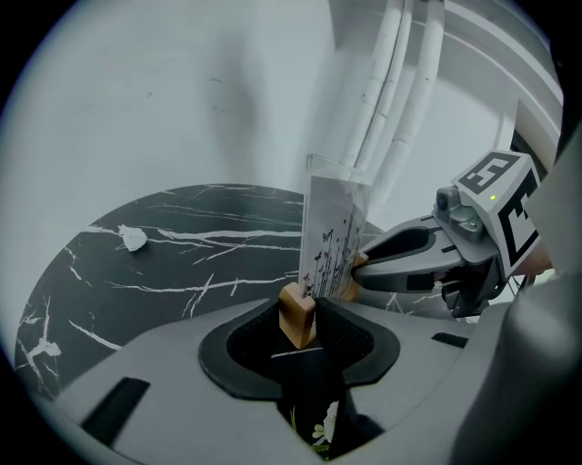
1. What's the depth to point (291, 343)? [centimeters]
10.6cm, roughly.
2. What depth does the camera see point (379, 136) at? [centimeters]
The camera is 42.5cm from point (379, 136).
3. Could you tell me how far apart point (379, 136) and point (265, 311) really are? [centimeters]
Approximately 66.0cm.
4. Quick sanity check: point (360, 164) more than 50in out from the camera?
Nope.
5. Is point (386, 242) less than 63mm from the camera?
Nope.
